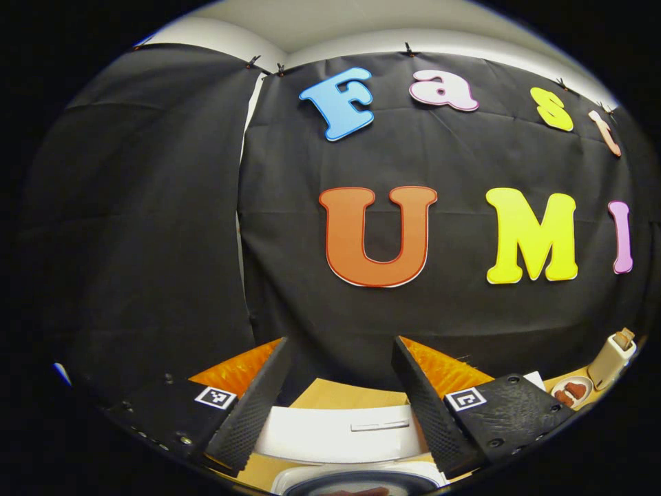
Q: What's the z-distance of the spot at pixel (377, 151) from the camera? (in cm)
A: 53.5 centimeters
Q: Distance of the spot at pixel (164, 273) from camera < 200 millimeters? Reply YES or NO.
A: NO
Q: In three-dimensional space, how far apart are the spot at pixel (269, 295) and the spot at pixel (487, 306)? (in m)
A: 0.624 meters
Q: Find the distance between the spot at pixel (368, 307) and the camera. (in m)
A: 0.536 meters
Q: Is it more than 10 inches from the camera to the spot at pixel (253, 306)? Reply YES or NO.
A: YES
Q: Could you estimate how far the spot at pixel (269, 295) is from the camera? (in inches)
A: 25.2 inches
